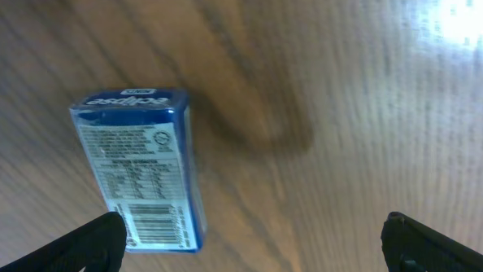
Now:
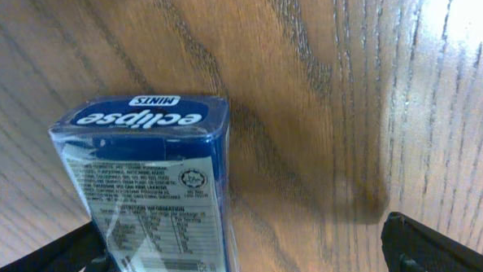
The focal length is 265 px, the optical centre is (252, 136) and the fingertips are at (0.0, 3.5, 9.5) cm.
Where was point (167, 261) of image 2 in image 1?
[148, 206]
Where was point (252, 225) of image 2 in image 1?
[220, 188]
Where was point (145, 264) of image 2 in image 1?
[131, 210]
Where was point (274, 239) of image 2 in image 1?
[239, 198]
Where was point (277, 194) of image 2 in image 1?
[234, 159]
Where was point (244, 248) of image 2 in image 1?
[216, 208]
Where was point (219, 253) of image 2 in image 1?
[184, 198]
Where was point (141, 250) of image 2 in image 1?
[129, 197]
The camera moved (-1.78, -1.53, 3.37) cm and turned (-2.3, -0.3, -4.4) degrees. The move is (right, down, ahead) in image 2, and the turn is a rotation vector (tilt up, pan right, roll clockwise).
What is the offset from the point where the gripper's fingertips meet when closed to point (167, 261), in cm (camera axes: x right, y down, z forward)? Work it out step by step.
Same point in image 1: (148, 206)
Lens distortion: small
With the camera's turn undone = (148, 206) rotated by (2.3, 0.3, 4.4) degrees = (146, 187)
Shift in y = 187 - 261 = -74 px
Pixels from centre = 187 - 136 = 51 px
Depth = (focal length · move down - pixels from centre · move ahead) / shift = (265 · (-1.53) - 51 · 3.37) / (-74) = (-405.45 - 171.87) / (-74) = -577.32 / (-74) = 7.8 cm
Right of the camera = (x - centre x) · depth / focal length = (167 - 252) · 7.8 / 265 = -2.5 cm
Down from the camera = (y - centre y) · depth / focal length = (261 - 136) · 7.8 / 265 = 3.7 cm
Offset = (right, down, depth) - fingertips = (-2.5, 3.7, 7.8) - (0.0, 3.5, 9.5) = (-2.5, 0.2, -1.7) cm
Between the fingers? maybe
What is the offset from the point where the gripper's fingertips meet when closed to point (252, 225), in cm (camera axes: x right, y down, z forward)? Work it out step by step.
Same point in image 1: (220, 188)
Lens distortion: small
With the camera's turn undone = (220, 188) rotated by (2.3, 0.3, 4.4) degrees = (218, 174)
Shift in y = 174 - 225 = -51 px
Pixels from centre = 174 - 136 = 38 px
Depth = (focal length · move down - pixels from centre · move ahead) / shift = (265 · (-1.53) - 38 · 3.37) / (-51) = (-405.45 - 128.06) / (-51) = -533.51 / (-51) = 10.5 cm
Right of the camera = (x - centre x) · depth / focal length = (252 - 252) · 10.5 / 265 = 0.0 cm
Down from the camera = (y - centre y) · depth / focal length = (225 - 136) · 10.5 / 265 = 3.5 cm
Offset = (right, down, depth) - fingertips = (0.0, 3.5, 10.5) - (0.0, 3.5, 9.5) = (0.0, 0.0, 1.0) cm
Between the fingers? maybe
